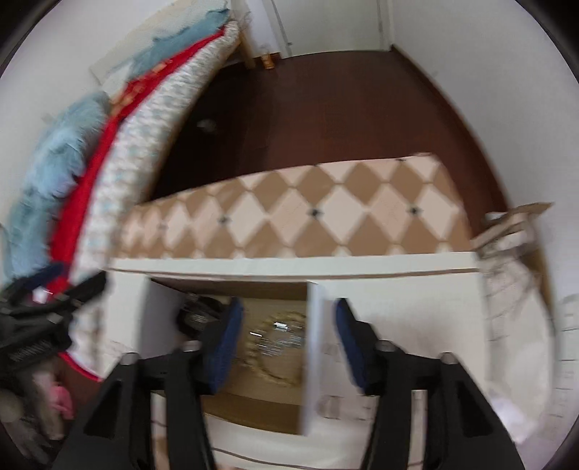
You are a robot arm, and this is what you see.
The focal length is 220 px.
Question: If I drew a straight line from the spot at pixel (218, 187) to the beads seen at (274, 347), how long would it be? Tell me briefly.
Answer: Close to 23.5 cm.

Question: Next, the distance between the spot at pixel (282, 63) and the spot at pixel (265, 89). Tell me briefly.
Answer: About 48.6 cm, straight-line.

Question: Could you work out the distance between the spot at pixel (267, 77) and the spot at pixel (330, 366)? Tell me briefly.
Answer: It's about 175.0 cm.

